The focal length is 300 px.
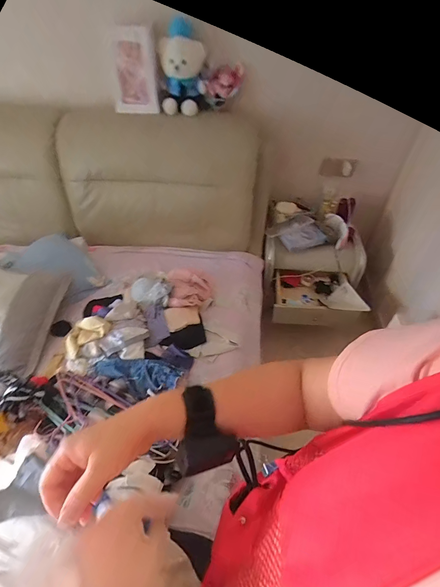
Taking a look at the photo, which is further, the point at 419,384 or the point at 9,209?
the point at 9,209

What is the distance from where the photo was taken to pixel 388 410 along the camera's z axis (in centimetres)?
25.3

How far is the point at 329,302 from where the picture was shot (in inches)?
60.88

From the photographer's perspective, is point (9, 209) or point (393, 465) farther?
point (9, 209)

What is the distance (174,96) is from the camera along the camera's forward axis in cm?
141.3

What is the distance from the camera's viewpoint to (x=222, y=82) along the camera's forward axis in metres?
1.382

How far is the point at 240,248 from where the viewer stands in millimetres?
1752

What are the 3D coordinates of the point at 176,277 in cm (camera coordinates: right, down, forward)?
(-19.5, -7.2, 133.0)

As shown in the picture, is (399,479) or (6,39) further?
(6,39)

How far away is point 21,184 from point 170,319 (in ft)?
3.630

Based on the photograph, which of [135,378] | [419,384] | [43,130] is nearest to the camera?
[419,384]

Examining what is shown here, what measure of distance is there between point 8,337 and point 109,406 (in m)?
0.473

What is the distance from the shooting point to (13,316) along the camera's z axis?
42.21 inches

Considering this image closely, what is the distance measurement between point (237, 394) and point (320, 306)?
1211mm

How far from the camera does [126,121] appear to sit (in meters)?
1.128

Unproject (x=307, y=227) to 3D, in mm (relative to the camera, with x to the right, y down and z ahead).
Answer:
(470, -356, 1586)

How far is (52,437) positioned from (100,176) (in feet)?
3.634

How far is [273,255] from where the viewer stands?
5.245ft

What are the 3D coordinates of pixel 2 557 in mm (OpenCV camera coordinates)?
(-436, 528, 594)

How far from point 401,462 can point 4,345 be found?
1.238m

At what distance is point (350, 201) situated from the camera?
5.520 ft

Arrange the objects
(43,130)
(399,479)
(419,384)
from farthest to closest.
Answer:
(43,130) → (419,384) → (399,479)

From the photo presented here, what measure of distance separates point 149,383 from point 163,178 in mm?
867
